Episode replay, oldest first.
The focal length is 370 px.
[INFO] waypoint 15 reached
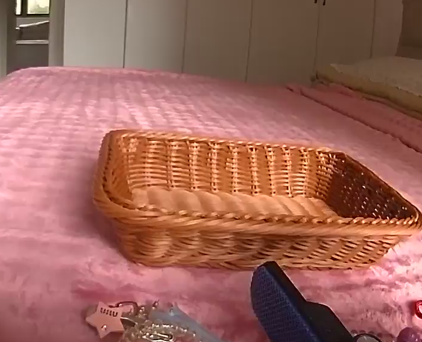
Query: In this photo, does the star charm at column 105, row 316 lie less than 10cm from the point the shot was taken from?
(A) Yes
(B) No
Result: (B) No
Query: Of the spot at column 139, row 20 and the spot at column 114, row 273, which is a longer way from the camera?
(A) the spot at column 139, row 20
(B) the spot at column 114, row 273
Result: (A) the spot at column 139, row 20
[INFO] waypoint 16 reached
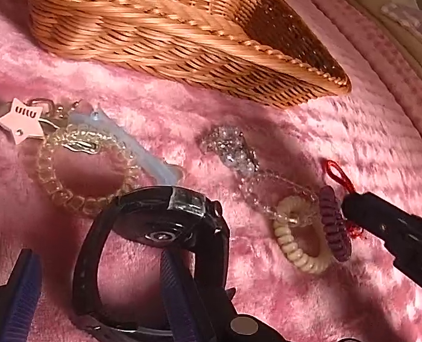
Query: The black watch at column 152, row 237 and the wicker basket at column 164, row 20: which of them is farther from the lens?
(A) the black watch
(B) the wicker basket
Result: (B) the wicker basket
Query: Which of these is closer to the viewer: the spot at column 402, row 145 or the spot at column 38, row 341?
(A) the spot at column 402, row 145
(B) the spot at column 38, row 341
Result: (B) the spot at column 38, row 341
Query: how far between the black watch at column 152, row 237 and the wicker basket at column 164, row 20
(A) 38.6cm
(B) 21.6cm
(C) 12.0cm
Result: (C) 12.0cm
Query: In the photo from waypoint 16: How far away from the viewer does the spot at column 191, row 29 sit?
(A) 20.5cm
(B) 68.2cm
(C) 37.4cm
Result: (A) 20.5cm
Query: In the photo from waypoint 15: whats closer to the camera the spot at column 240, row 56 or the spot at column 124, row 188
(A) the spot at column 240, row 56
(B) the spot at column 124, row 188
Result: (B) the spot at column 124, row 188
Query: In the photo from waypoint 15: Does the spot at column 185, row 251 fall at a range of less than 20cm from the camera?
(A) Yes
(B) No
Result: (B) No
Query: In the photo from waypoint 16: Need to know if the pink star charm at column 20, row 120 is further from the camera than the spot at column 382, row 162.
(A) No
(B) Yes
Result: (A) No
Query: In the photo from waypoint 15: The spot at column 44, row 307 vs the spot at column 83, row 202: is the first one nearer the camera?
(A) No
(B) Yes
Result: (B) Yes
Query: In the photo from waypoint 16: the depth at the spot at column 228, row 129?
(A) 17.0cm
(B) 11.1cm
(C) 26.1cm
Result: (C) 26.1cm
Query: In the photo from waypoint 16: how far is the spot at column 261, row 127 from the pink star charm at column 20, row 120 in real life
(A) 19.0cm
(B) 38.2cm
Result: (A) 19.0cm
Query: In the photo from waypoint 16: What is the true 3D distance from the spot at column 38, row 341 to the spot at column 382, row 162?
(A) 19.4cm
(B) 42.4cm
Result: (B) 42.4cm
